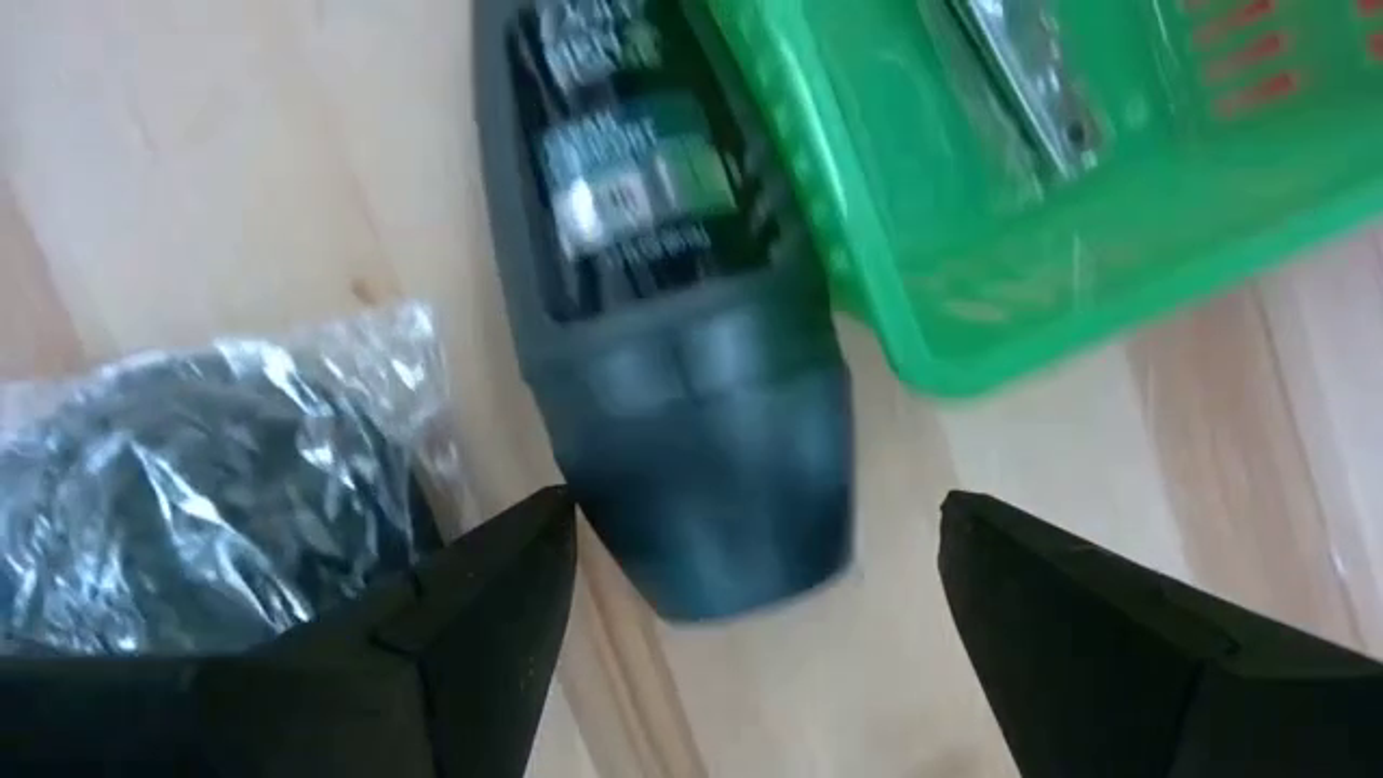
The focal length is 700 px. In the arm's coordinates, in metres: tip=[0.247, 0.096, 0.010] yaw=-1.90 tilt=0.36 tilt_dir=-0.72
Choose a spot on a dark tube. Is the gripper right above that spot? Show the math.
Dark tube: at (681, 433)
Spot straight below the gripper: (759, 509)
Offset right in the image: about -0.014 m
Offset up in the image: about 0.013 m
Image right, in the arm's axes = (cos(yaw), sin(yaw)) = (cos(-1.90), sin(-1.90)) = (-0.323, -0.946)
Image up, in the arm's axes = (-sin(yaw), cos(yaw)) = (0.946, -0.323)
Move = offset right * image right + offset up * image up = -0.014 * (-0.323, -0.946) + 0.013 * (0.946, -0.323) = (0.017, 0.009) m
New position = tip + move = (0.247, 0.096) + (0.017, 0.009) = (0.264, 0.105) m
Length of the move = sqrt(0.017^2 + 0.009^2) = 0.019 m
Lined up (within 0.02 m)? 0.019 < 0.02, so yes
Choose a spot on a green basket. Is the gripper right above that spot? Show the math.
Green basket: at (1016, 258)
Spot straight below the gripper: (759, 509)
Offset right in the image: about 0.045 m
Offset up in the image: about 0.040 m
Image right, in the arm's axes = (cos(yaw), sin(yaw)) = (cos(-1.90), sin(-1.90)) = (-0.323, -0.946)
Image up, in the arm's axes = (-sin(yaw), cos(yaw)) = (0.946, -0.323)
Move = offset right * image right + offset up * image up = 0.045 * (-0.323, -0.946) + 0.040 * (0.946, -0.323) = (0.023, -0.055) m
New position = tip + move = (0.247, 0.096) + (0.023, -0.055) = (0.270, 0.041) m
Length of the move = sqrt(0.023^2 + (-0.055)^2) = 0.060 m
Lined up (within 0.02 m)? 0.060 >= 0.02, so no
